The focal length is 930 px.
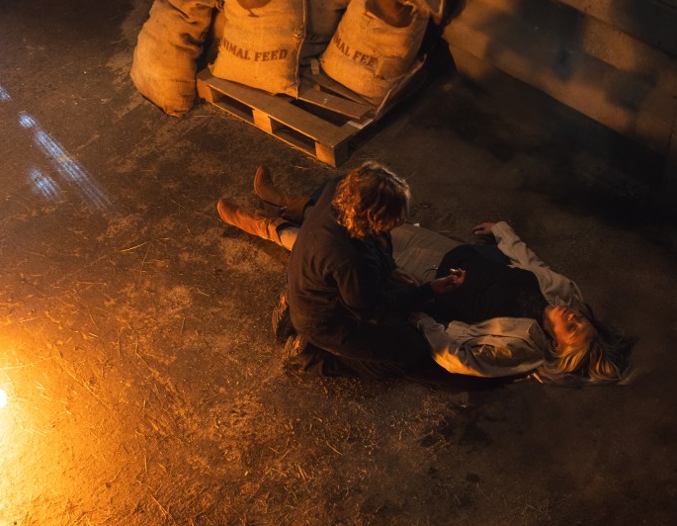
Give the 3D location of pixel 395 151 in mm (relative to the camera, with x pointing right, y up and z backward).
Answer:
(389, 753, -6277)

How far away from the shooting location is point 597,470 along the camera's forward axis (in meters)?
4.51

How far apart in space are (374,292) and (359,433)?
30.1 inches

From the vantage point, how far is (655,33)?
16.8ft

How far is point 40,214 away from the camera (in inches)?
241

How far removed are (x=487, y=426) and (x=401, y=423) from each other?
0.44 metres

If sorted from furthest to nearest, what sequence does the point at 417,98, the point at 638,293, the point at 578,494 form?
the point at 417,98, the point at 638,293, the point at 578,494

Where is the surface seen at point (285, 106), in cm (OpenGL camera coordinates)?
(-37, 108, -639)

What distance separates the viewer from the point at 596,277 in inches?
210

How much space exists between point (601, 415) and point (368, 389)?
3.99ft

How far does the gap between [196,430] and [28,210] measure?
7.22ft

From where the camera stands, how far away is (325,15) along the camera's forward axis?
6454 mm

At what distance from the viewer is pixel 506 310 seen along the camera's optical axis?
4.86m

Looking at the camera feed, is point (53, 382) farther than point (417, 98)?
No

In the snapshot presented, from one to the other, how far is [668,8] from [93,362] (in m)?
3.73

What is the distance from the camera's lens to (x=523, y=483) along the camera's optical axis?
4.50m

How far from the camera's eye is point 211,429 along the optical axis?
486cm

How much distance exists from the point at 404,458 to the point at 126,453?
144 cm

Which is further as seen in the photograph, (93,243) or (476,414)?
(93,243)

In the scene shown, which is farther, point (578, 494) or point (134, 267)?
point (134, 267)

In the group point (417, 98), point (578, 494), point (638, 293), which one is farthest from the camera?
point (417, 98)

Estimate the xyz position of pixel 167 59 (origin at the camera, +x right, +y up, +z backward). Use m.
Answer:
(-1.21, 1.43, -6.60)

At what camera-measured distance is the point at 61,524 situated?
458 cm
